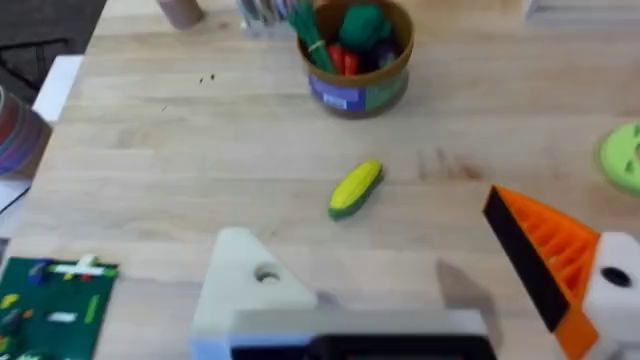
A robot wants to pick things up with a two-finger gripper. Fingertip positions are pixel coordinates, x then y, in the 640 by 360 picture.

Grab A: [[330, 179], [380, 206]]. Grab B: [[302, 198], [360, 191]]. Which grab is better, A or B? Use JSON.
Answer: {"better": "A", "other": "finger_hits_object"}

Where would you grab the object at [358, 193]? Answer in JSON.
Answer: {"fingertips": [[338, 179], [372, 205]]}

